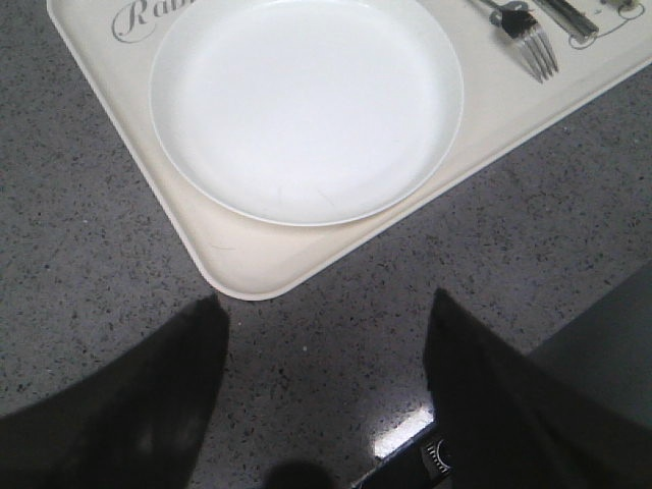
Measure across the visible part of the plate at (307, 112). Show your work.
Physical size ≈ 18.1 cm
Opposite edges: (151, 113), (460, 113)
Apparent size = 460 − 151 = 309 px
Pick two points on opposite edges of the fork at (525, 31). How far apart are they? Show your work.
Physical size ≈ 1.9 cm
Opposite edges: (514, 39), (538, 23)
Apparent size = √((538 − 514)² + (39 − 23)²) = 29 px
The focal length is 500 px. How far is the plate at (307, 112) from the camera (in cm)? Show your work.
Distance = focal length × physical size / apparent size = 500 × 18.1 / 309 = 29.3 cm
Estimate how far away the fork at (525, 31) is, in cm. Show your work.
Distance = focal length × physical size / apparent size = 500 × 1.9 / 29 = 32.8 cm
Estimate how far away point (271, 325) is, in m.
0.263
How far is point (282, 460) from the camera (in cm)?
23.9
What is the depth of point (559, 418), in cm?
7.2
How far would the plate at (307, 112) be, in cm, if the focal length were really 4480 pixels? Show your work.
Distance = focal length × physical size / apparent size = 4480 × 18.1 / 309 = 262.4 cm
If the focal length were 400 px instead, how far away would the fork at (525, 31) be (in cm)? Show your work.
Distance = focal length × physical size / apparent size = 400 × 1.9 / 29 = 26.2 cm
